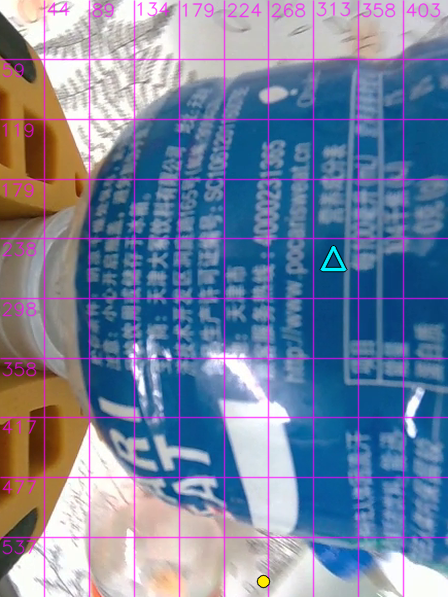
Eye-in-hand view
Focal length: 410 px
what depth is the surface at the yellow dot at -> 8 in
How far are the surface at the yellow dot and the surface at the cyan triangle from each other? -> 9 in
